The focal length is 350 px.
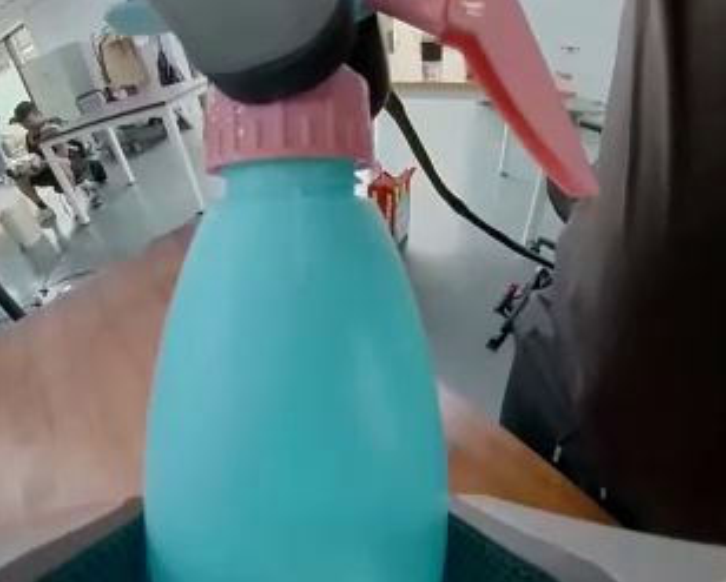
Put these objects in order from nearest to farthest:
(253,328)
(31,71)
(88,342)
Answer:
(253,328), (88,342), (31,71)

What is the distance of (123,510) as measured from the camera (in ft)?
0.242

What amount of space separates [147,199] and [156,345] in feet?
8.706

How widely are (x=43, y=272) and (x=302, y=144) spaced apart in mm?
2805

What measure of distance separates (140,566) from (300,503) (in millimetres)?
58

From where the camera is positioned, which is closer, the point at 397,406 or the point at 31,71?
the point at 397,406

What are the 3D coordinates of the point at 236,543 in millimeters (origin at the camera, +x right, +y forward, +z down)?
(-27, 65, 57)

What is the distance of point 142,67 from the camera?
3123 mm

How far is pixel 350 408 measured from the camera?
0.073 metres

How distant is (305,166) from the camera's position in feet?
0.268

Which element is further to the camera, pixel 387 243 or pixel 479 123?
pixel 479 123

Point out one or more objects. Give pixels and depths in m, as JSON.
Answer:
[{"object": "pink collar", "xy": [284, 128], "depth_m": 0.077}, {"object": "teal spray bottle", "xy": [300, 415], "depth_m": 0.070}]

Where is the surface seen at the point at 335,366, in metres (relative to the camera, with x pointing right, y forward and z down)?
(-0.006, 0.074, 0.016)

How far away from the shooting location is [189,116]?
3.574m

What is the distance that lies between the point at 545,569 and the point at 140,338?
0.466 metres

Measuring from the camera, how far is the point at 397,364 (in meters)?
0.082

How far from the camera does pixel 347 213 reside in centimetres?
8.5

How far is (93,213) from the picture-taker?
241.2cm
